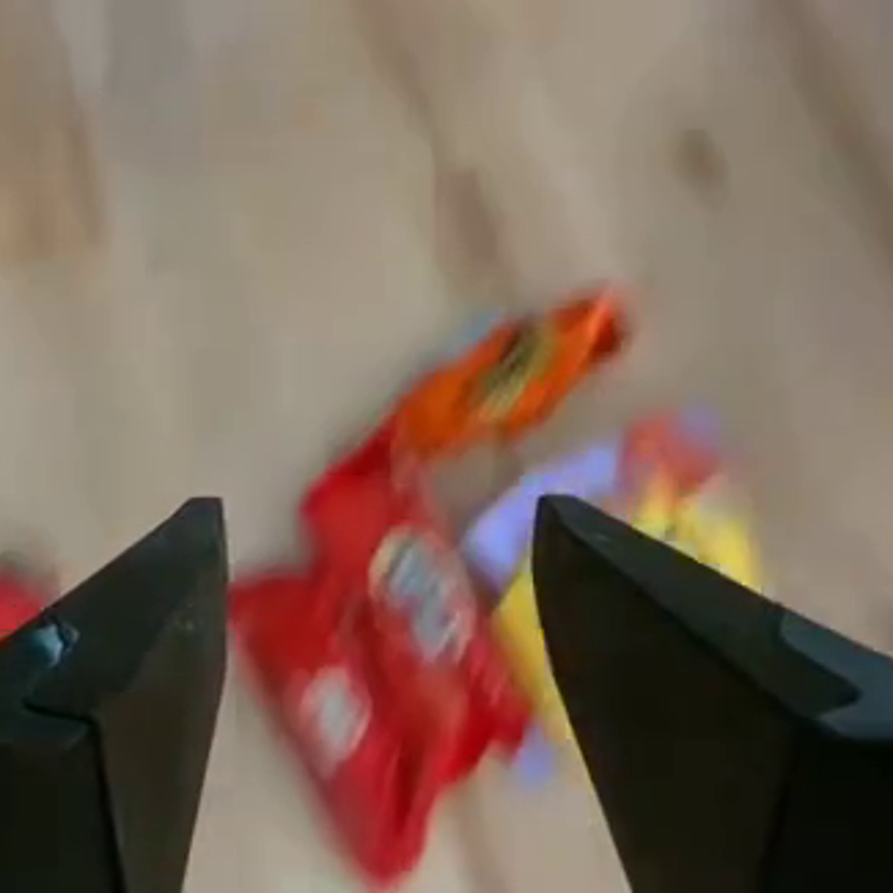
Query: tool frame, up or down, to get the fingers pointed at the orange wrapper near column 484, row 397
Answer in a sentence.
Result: Go down.
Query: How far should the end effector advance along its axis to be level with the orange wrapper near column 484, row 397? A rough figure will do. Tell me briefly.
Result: 5 in.
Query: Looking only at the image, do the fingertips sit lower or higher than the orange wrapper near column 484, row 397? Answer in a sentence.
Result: In the image, the fingertips appear lower than the orange wrapper near column 484, row 397.
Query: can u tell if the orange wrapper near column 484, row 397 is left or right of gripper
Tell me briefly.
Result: Right, no doubt.
